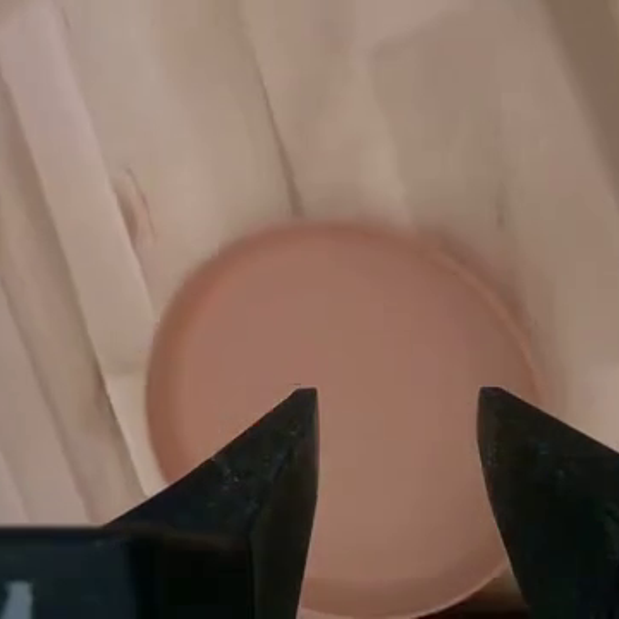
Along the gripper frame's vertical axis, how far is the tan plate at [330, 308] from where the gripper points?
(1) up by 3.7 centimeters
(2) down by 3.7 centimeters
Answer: 2
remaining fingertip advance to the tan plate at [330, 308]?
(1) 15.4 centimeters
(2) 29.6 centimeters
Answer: 1
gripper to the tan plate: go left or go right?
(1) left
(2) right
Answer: 1
